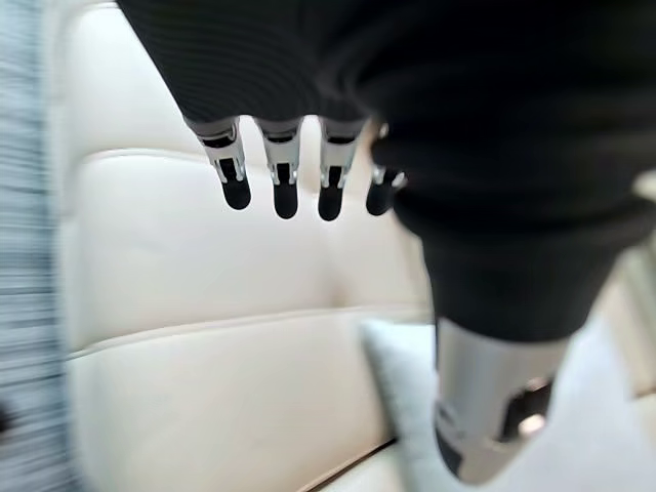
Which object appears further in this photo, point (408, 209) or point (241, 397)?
point (241, 397)

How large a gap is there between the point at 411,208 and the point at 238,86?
0.159 feet

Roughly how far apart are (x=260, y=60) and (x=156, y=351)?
0.998 ft

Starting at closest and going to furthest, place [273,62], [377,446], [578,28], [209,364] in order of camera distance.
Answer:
[578,28] → [273,62] → [209,364] → [377,446]

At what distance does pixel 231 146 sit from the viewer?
0.413ft

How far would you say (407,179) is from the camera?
0.066m

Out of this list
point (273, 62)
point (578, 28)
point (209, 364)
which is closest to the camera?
point (578, 28)

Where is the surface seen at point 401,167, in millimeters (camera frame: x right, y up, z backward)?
(14, 20, -65)

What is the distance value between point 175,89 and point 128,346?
29.5cm

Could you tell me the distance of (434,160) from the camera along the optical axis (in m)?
0.057

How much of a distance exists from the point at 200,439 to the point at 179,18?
1.075 ft

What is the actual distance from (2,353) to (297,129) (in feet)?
2.073

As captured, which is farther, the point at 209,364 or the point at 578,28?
the point at 209,364

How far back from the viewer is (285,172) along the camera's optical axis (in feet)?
0.509

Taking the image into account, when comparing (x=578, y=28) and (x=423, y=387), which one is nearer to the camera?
(x=578, y=28)

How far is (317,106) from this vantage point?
0.266 ft

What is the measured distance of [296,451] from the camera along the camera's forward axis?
0.351 meters

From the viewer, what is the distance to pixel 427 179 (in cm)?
6.0

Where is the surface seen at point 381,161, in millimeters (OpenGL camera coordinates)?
(10, 22, -68)

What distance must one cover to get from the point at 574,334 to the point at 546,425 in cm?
53.8

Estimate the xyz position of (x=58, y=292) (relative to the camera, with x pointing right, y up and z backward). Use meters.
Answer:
(-0.468, -0.048, -0.547)

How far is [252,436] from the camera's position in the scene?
321 millimetres

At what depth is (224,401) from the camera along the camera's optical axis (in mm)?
312
